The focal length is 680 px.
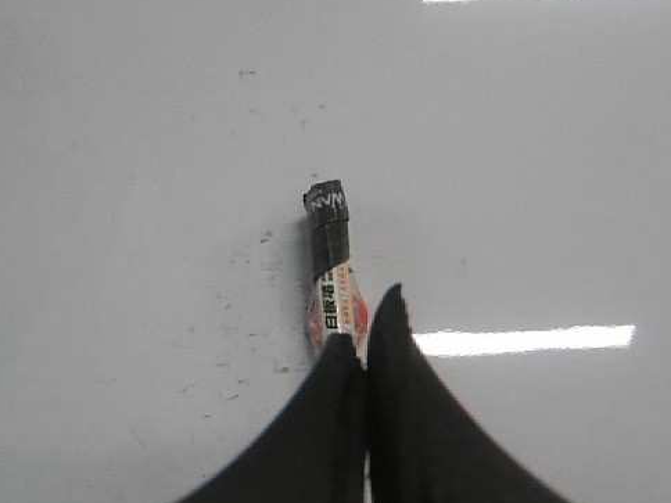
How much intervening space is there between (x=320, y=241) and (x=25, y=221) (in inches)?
6.00

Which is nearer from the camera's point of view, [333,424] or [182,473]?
[333,424]

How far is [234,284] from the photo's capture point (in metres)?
0.347

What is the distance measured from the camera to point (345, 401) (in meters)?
0.088

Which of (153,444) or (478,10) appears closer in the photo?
(153,444)

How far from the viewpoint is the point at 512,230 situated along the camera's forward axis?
1.135 feet

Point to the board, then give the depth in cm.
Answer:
[623, 175], 34.8 cm

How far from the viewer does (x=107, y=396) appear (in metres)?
0.340

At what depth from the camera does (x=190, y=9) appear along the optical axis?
37.2cm

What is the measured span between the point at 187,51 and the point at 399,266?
161 millimetres

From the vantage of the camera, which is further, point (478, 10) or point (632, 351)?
point (478, 10)

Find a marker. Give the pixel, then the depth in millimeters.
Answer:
(330, 257), 321 millimeters

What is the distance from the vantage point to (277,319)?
0.344 metres

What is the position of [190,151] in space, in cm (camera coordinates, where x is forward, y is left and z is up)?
(35.9, 7.5, 5.2)

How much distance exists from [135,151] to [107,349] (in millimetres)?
101

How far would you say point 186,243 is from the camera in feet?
1.152

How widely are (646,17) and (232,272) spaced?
261 millimetres

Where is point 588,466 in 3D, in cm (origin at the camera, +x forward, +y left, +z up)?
(32.4, -12.0, -10.2)

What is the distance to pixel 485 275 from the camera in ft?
1.125
